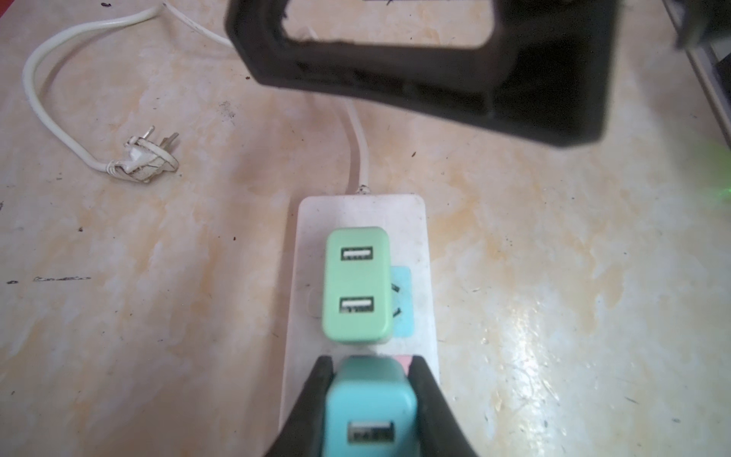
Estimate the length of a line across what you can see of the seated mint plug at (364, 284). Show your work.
Physical size: about 2.6 cm
Edge pixels: (323, 285), (391, 284)
Apparent size = sqrt((391 - 323)^2 + (285 - 284)^2) = 68 px
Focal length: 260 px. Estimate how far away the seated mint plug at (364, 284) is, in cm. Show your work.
Distance = focal length * physical size / apparent size = 260 * 2.6 / 68 = 9.9 cm
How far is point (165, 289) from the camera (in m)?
0.175
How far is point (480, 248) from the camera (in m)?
0.175
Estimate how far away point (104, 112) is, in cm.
23.2
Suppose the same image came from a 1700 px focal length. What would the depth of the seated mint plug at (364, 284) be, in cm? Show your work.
Distance = focal length * physical size / apparent size = 1700 * 2.6 / 68 = 65.0 cm
